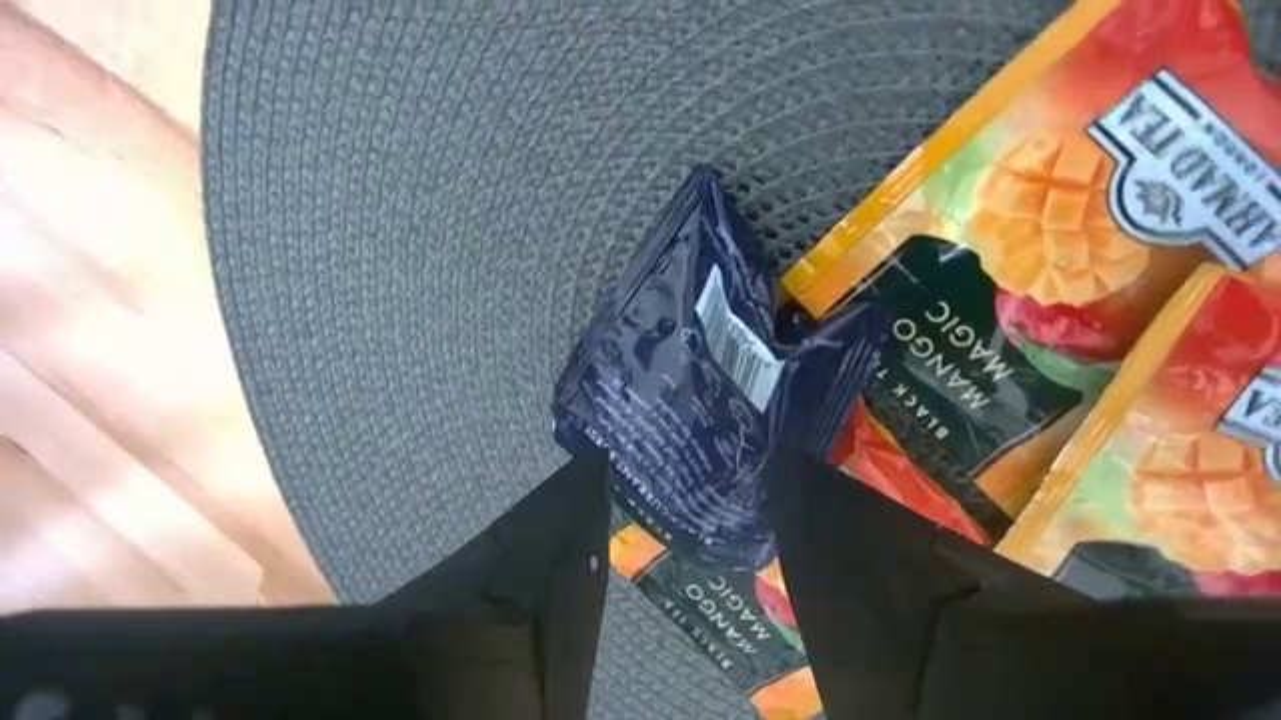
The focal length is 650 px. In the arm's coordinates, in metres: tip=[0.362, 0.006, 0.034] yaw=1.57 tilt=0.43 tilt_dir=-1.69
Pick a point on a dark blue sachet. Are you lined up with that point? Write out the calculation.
Dark blue sachet: at (691, 381)
Where the gripper would land: (727, 436)
Offset right in the image ≈ -0.010 m
Offset up in the image ≈ 0.008 m
Image right, in the arm's axes = (cos(yaw), sin(yaw)) = (cos(1.57), sin(1.57)) = (0.001, 1.000)
Image up, in the arm's axes = (-sin(yaw), cos(yaw)) = (-1.000, 0.001)
Move = offset right · image right + offset up · image up = -0.010 · (0.001, 1.000) + 0.008 · (-1.000, 0.001) = (-0.008, -0.010) m
New position = tip + move = (0.362, 0.006) + (-0.008, -0.010) = (0.354, -0.004) m
Distance to move = √((-0.008)² + (-0.010)²) = 0.013 m
Lined up (within 0.02 m)? 0.013 < 0.02, so yes
